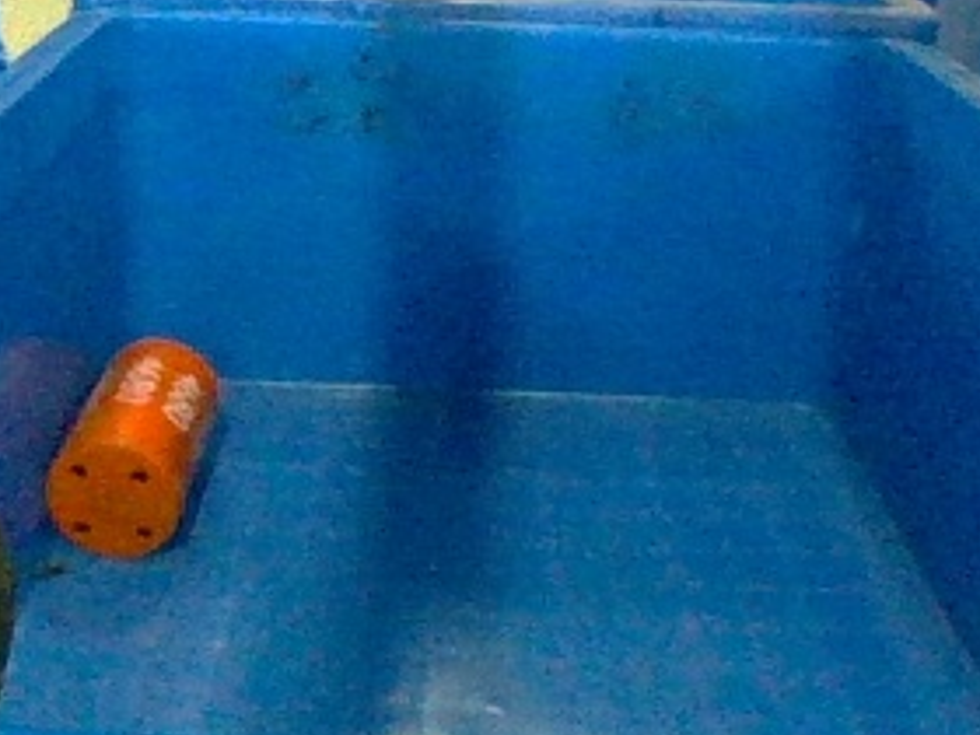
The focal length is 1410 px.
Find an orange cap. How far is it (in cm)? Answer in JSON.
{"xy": [124, 467], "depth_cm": 45.4}
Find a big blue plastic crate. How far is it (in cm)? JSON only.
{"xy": [638, 677], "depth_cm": 42.9}
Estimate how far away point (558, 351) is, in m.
0.58
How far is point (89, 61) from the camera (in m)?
0.51
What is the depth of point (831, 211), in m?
0.55
